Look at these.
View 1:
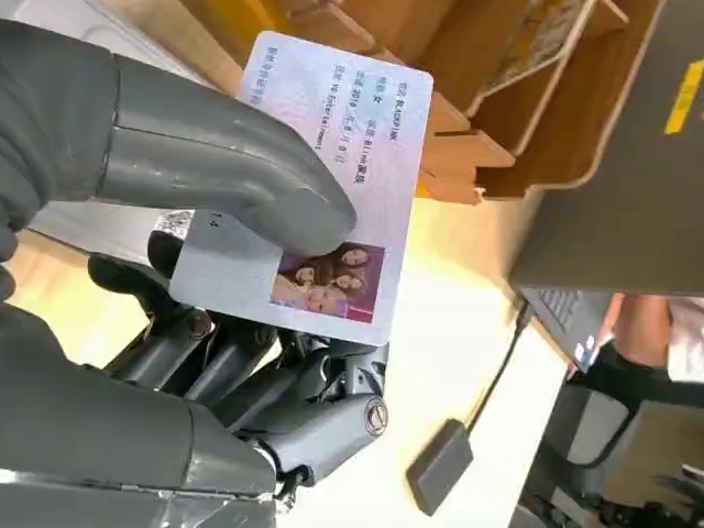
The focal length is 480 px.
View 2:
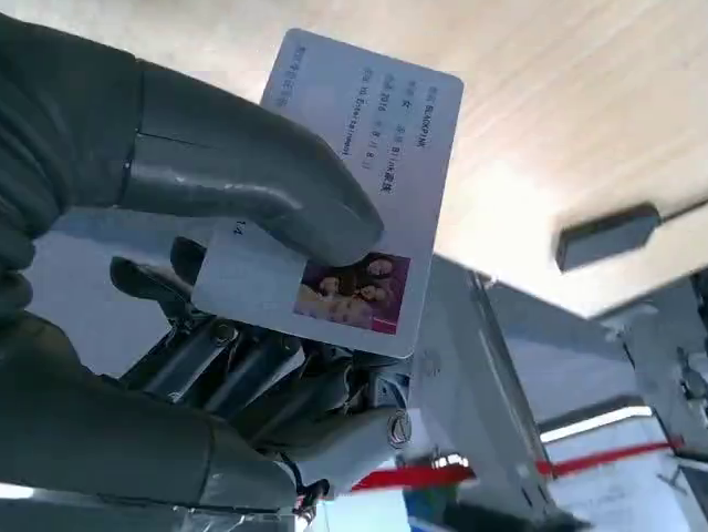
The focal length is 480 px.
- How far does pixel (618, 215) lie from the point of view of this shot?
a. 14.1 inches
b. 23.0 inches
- a
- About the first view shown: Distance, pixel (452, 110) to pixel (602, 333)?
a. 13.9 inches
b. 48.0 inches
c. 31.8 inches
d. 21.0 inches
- d
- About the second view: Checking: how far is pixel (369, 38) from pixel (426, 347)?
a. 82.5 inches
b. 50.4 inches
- b
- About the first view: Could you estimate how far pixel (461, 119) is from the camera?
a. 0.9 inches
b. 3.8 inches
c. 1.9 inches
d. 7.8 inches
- d
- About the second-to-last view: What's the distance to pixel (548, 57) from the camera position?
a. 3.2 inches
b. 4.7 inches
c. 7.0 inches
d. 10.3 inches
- c
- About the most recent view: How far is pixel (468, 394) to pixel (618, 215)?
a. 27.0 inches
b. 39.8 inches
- b
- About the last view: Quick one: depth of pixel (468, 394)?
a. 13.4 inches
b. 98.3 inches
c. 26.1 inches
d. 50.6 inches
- d
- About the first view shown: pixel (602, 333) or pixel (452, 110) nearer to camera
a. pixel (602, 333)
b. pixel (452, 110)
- b
